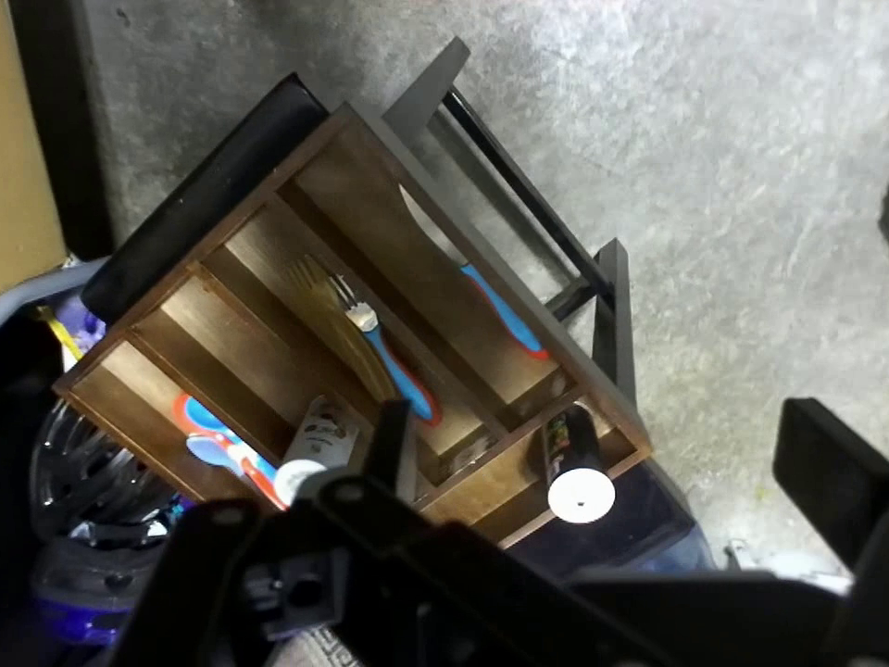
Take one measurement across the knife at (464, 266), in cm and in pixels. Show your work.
True size ~ 15.5 cm
Endpoints: (399, 189), (543, 359)
Size in the image = sqrt((543 - 399)**2 + (359 - 189)**2) = 223 px
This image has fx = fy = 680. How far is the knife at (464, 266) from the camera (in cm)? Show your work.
Distance = focal length * true size / size in the image = 680 * 15.5 / 223 = 47.3 cm
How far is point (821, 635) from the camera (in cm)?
8.2
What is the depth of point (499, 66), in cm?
106.8
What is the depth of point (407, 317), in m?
0.478
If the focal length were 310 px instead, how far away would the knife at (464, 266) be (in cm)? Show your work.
Distance = focal length * true size / size in the image = 310 * 15.5 / 223 = 21.5 cm
